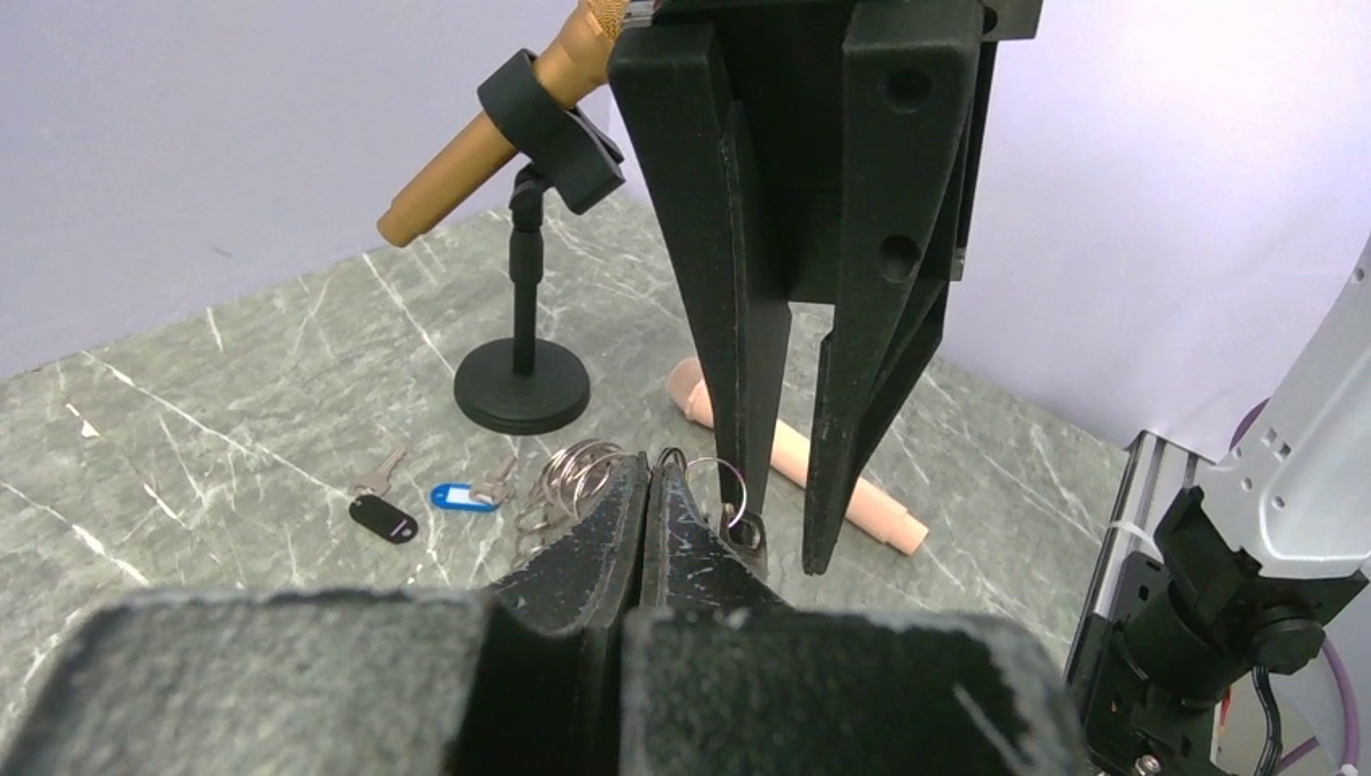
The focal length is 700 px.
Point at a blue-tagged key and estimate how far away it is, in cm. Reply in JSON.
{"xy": [450, 497], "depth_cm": 48.6}
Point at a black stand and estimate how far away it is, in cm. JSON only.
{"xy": [521, 380], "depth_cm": 57.1}
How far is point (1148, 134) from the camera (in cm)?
57.5
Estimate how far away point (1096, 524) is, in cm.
58.1
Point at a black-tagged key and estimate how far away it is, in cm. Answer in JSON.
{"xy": [379, 516], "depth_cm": 46.3}
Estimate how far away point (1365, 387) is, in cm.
30.1
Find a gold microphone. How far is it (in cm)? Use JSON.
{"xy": [573, 63], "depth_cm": 41.1}
